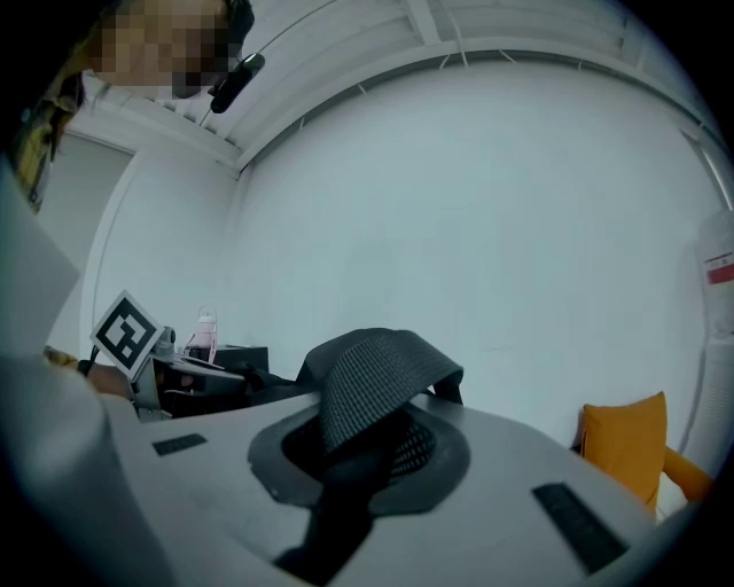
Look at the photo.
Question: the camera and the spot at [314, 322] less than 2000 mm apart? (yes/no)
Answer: yes

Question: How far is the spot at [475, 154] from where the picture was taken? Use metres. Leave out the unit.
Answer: 0.471

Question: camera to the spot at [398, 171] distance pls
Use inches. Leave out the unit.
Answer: 23.6

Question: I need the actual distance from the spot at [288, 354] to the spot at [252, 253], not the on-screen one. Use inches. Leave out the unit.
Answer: 28.0

